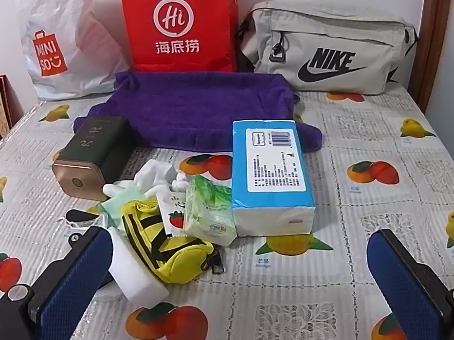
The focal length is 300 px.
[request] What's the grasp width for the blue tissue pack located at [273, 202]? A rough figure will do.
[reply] 85mm.
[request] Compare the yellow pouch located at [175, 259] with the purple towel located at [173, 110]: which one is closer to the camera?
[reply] The yellow pouch.
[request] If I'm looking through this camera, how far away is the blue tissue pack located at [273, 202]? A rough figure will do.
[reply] 306mm.
